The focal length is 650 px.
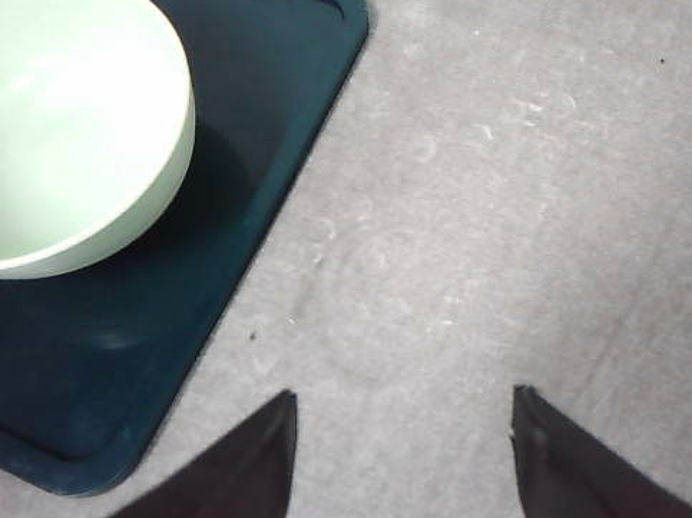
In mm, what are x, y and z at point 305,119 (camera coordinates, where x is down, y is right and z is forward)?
(-66, -19, 308)

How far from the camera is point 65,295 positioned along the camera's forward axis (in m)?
0.294

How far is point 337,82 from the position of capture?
31.5cm

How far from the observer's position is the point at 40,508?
0.879 feet

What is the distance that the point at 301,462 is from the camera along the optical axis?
0.263 metres

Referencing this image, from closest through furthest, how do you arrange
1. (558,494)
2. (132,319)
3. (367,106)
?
(558,494)
(132,319)
(367,106)

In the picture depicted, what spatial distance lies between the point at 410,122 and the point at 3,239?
0.612ft

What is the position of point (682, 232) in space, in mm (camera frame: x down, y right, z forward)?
(-12, 150, 278)

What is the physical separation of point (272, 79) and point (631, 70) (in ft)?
0.577

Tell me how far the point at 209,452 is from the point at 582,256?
0.220m

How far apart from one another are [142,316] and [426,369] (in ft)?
0.404

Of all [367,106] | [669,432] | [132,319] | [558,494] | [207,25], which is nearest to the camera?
[558,494]

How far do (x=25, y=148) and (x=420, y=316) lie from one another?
0.196 metres

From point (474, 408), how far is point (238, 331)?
0.106m

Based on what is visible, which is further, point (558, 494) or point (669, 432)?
point (669, 432)

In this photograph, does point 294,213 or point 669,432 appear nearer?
point 669,432

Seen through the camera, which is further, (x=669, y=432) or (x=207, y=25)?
(x=207, y=25)

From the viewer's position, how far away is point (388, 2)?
1.100 feet

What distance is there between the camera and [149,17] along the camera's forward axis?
27.4cm

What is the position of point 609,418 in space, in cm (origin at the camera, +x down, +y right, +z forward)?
(6.5, 10.7, 25.5)

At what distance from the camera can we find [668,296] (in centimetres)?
26.9

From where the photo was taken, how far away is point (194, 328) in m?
0.279

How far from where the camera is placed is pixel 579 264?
0.278 metres
